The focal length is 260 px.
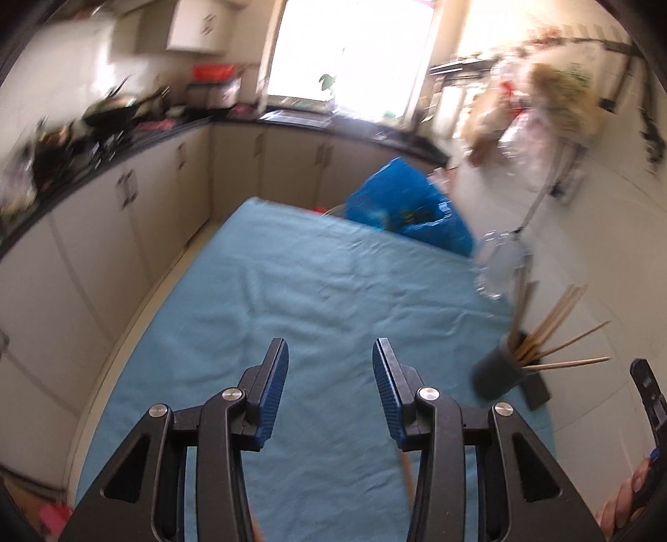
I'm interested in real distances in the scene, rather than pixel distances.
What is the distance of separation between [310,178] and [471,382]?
4.579ft

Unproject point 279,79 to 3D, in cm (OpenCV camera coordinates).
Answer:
(-40.5, -157.9, 153.9)

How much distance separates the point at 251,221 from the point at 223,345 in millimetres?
310

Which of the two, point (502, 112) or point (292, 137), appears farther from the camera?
point (292, 137)

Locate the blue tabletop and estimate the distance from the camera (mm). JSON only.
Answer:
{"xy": [292, 271], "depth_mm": 444}

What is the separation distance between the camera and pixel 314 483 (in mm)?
209

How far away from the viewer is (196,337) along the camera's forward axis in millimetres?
305

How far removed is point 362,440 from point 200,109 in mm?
1714

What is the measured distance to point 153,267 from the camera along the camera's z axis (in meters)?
1.099

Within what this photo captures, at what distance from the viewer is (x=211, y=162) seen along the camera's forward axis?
140.2 centimetres

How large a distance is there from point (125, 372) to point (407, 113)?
210.7cm

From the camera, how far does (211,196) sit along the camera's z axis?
158.1 cm

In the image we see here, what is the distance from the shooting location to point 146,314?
3.477 feet

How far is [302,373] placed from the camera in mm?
309

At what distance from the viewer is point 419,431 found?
0.062 meters

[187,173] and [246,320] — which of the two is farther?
[187,173]

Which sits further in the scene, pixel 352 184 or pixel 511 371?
pixel 352 184

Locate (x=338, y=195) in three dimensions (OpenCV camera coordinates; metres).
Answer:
(0.045, -0.512, 1.509)
